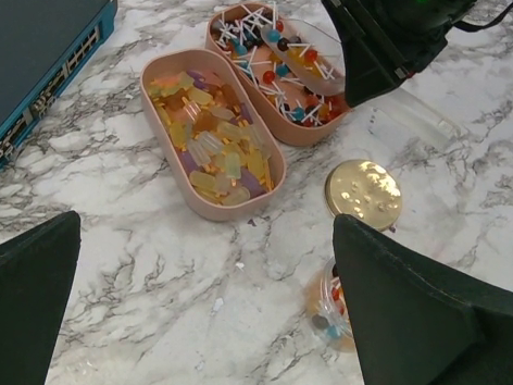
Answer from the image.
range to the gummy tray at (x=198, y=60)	47.7 cm
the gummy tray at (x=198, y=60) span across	10.6 cm
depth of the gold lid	45.6 cm
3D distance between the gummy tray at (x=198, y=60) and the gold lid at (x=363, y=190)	23.1 cm
